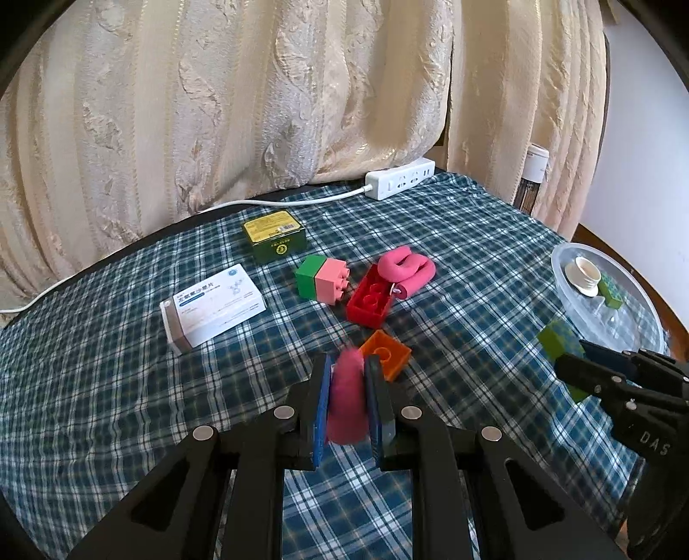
What's the actual width across the green box seen at (276, 236) in millimeters? Answer: Approximately 64 millimeters.
Between the green box seen at (276, 236) and the white power strip seen at (388, 182), what's the distance in millimeters? Answer: Approximately 229 millimeters.
Nearer to camera: the green box seen at (276, 236), or the white power strip seen at (388, 182)? Answer: The green box.
